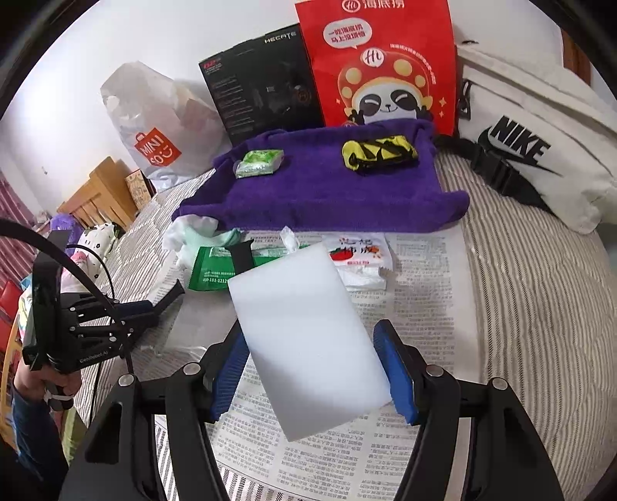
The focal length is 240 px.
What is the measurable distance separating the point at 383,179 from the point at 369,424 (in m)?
0.277

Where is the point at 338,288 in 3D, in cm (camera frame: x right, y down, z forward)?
(1.1, 1.1, 10.3)

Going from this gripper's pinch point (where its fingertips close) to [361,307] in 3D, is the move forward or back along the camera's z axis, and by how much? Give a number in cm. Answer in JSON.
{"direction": "forward", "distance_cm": 6.6}

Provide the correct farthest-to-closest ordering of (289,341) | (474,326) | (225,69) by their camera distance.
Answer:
(225,69), (474,326), (289,341)

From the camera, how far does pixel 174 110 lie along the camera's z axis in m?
0.327

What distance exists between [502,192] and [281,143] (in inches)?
14.62

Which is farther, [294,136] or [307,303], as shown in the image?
[294,136]

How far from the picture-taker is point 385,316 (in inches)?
7.27

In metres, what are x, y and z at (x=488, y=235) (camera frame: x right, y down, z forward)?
(0.190, -0.029, 0.206)

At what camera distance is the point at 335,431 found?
0.135 meters

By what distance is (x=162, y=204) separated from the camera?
43.5 cm

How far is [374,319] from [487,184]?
259 millimetres

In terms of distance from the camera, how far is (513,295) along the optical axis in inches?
6.32

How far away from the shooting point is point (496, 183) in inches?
9.33

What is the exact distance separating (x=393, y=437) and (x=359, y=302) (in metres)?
0.115

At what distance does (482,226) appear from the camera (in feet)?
0.704

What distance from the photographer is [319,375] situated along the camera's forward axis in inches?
3.55

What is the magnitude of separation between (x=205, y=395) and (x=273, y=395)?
34 mm

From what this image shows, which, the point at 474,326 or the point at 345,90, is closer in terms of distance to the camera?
the point at 474,326

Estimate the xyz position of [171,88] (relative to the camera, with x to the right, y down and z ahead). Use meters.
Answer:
(-0.278, -0.340, 0.308)

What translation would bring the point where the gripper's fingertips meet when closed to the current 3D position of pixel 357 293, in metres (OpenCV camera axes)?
(0.037, -0.009, 0.075)

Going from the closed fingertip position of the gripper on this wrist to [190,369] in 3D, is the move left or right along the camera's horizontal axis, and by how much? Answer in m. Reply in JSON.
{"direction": "left", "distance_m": 0.046}

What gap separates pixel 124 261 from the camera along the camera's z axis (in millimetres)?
349

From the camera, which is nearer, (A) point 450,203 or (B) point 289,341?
(B) point 289,341

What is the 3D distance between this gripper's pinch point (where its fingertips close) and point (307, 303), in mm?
35

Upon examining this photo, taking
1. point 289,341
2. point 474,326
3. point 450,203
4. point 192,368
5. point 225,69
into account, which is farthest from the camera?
point 225,69

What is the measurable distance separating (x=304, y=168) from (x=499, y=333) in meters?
0.333
